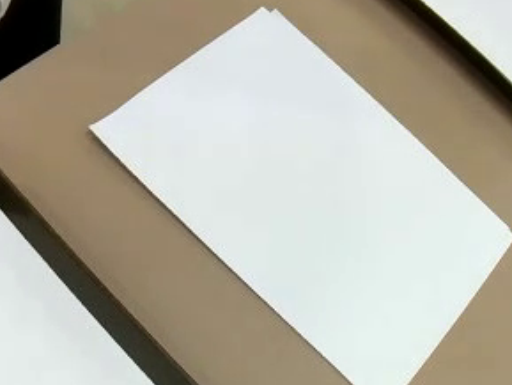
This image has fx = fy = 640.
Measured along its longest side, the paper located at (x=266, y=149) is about 30.0 centimeters.
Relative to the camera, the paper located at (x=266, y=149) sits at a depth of 49.7 centimeters.
